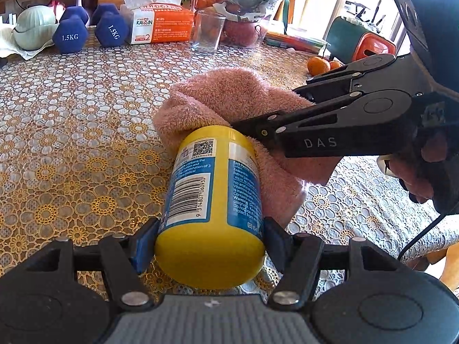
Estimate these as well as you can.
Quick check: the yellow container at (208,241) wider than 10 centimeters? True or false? false
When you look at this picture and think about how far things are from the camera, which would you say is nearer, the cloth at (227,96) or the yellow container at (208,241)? the yellow container
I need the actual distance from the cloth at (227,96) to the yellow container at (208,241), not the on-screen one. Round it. 5 inches
